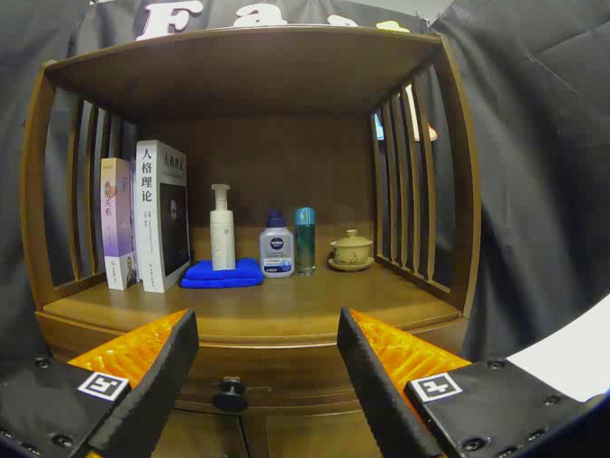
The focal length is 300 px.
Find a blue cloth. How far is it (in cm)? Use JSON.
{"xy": [202, 278], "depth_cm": 45.1}
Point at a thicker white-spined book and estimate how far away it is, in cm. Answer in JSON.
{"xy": [162, 183], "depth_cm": 44.6}
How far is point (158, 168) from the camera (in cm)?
42.6
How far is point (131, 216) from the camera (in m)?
0.454
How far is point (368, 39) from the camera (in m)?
0.304
